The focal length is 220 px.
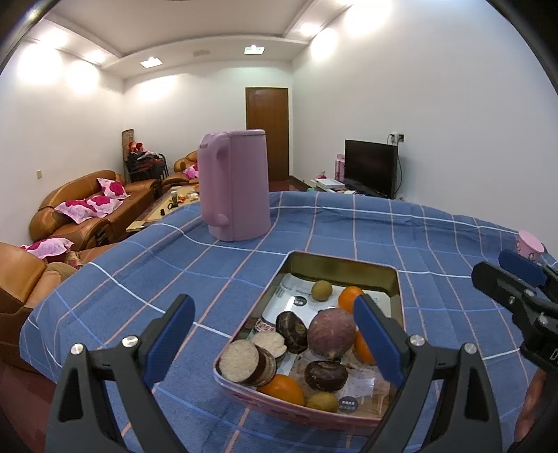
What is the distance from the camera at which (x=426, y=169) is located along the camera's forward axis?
122.8 centimetres

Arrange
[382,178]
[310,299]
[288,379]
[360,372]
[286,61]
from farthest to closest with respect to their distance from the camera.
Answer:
[286,61] > [382,178] > [310,299] > [360,372] > [288,379]

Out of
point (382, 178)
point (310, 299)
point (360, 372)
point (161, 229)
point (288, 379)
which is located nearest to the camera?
point (288, 379)

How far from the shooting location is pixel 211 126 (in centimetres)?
370.2

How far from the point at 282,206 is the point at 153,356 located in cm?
47.7

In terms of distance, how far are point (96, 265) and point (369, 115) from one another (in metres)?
2.338

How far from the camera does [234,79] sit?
3380 mm

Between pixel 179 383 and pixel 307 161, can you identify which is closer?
pixel 179 383

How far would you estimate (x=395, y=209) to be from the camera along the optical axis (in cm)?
43.8

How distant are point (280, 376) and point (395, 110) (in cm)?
202.7

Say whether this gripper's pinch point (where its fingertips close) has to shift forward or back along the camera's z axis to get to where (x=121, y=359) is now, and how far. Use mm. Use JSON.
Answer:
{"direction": "back", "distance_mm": 78}

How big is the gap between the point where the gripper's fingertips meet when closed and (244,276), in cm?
18.4

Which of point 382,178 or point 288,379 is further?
point 382,178

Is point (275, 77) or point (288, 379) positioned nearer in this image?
point (288, 379)

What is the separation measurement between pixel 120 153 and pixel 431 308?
15.488 feet

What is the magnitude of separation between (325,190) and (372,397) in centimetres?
217.6

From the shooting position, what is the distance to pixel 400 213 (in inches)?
16.88

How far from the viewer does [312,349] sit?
175mm

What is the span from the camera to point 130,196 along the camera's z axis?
8.150ft

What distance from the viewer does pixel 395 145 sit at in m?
1.357

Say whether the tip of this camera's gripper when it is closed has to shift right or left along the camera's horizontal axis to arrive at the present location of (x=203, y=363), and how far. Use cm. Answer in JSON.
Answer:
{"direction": "left", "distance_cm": 6.9}

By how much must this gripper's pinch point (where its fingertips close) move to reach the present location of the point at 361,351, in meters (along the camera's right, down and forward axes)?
(0.084, 0.072, 0.039)

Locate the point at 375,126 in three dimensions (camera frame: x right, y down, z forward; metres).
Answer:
(1.005, -1.096, 1.702)

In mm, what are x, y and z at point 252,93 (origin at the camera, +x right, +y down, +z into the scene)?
(-414, -2952, 3596)

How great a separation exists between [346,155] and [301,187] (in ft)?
6.201

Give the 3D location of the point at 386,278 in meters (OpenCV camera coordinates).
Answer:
(0.153, 0.054, 0.254)

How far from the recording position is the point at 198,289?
0.282 m
